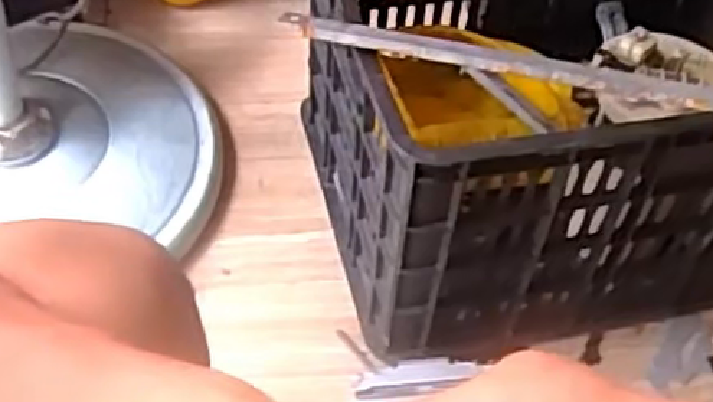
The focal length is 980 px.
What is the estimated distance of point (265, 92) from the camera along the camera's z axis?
3.457 feet

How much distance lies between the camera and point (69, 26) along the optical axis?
1.046 meters

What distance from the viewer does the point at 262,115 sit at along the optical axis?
104.6 cm

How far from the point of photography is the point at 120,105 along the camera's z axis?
0.979 metres

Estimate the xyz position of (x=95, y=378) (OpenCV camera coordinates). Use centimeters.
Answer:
(-6.2, 4.1, 23.6)

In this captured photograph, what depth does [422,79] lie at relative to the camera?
40.69 inches

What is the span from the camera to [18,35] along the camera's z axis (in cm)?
104.1

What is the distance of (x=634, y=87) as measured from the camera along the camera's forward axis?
0.644m

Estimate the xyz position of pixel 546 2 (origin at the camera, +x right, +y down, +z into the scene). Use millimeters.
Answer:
(201, -211, 1030)

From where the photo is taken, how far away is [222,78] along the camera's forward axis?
3.496ft

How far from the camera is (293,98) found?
1.056 meters

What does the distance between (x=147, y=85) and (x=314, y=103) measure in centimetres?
17.4

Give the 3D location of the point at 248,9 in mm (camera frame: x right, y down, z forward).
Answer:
(-127, -225, 1137)
